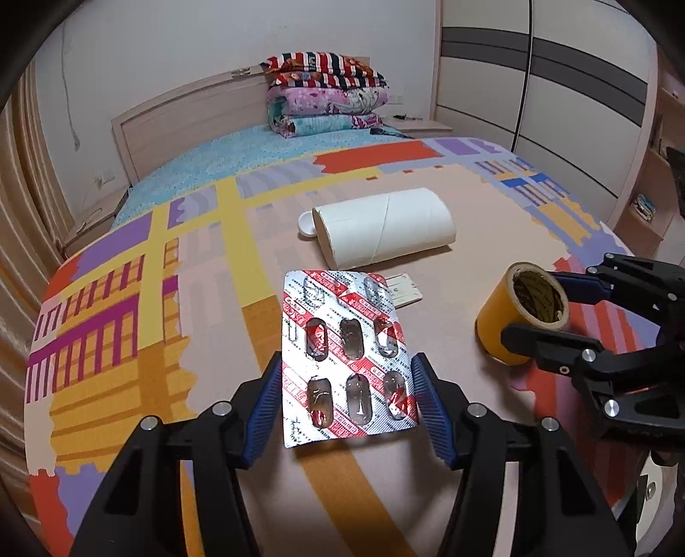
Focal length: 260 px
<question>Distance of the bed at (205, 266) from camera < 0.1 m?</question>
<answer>No</answer>
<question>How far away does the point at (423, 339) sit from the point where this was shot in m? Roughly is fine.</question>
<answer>Roughly 0.15 m</answer>
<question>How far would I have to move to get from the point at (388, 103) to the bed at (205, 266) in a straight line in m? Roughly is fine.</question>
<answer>Roughly 2.13 m</answer>
